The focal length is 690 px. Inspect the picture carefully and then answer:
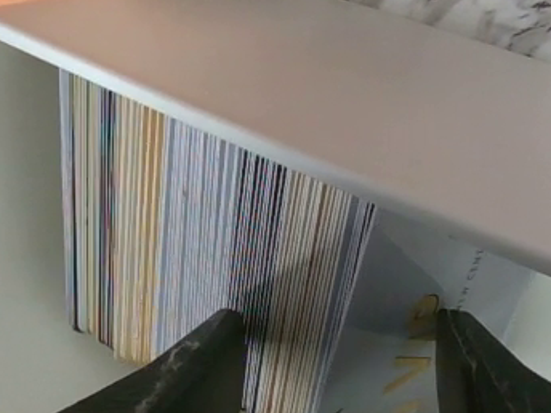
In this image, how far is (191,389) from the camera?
103 mm

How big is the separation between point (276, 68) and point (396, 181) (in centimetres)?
3.8

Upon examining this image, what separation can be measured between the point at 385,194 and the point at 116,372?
0.118 meters

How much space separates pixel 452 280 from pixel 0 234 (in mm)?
102

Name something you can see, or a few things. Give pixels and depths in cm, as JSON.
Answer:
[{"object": "leaning pale card", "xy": [396, 373], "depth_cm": 14.9}, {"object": "white tray", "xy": [492, 117], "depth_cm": 10.9}]

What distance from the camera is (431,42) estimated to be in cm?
14.2

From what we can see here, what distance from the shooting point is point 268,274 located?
140 mm

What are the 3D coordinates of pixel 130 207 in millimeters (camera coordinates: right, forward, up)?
(-30, 155, 0)

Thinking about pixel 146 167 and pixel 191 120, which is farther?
pixel 146 167

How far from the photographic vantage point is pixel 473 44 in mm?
145

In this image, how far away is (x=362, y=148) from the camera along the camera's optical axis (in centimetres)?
9.3

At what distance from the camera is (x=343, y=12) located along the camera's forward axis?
0.501 ft

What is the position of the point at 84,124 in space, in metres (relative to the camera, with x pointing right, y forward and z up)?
(-0.039, 0.152, 0.017)

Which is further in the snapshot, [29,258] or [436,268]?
[29,258]

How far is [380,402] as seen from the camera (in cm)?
15.2

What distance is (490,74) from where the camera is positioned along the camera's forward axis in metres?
0.129

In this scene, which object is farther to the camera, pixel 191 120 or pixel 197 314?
pixel 197 314

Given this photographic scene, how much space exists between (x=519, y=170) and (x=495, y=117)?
19 mm
